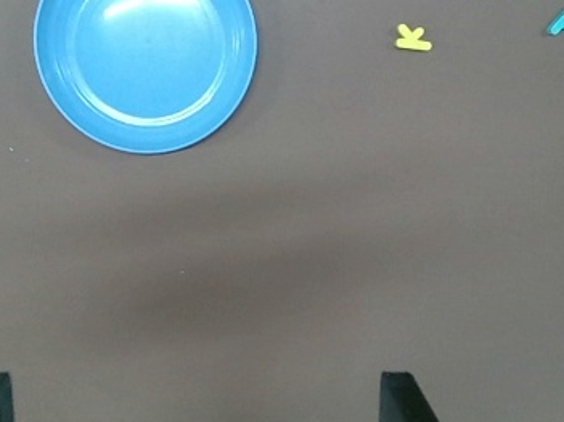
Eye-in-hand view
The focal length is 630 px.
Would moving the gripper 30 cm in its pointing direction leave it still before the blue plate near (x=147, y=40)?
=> Yes.
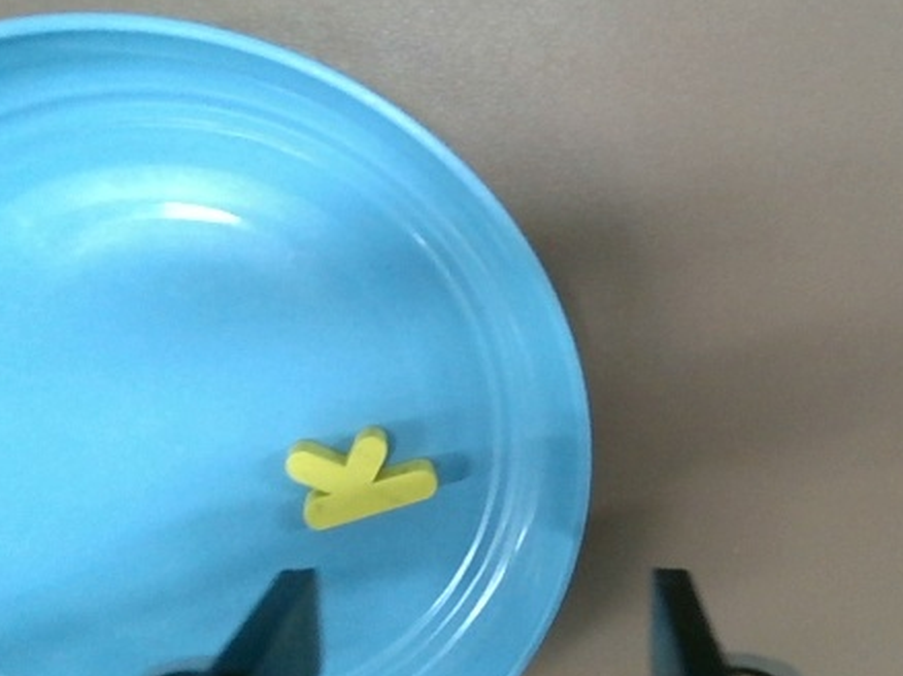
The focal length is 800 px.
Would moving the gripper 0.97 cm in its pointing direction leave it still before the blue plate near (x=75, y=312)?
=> Yes.
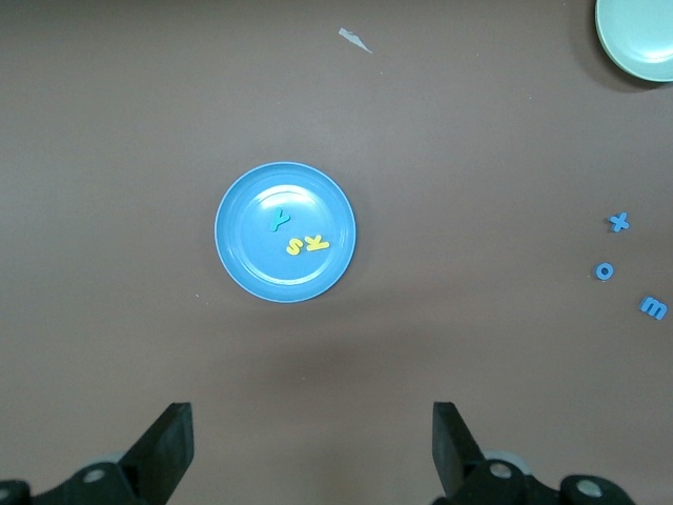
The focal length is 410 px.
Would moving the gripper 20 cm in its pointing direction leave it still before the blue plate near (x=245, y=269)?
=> Yes.
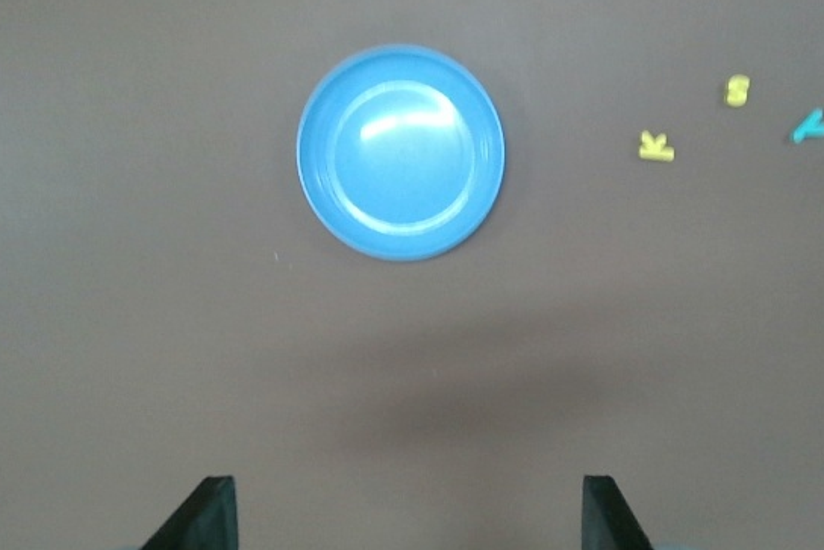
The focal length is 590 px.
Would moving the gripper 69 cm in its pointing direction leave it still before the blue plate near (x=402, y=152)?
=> No.
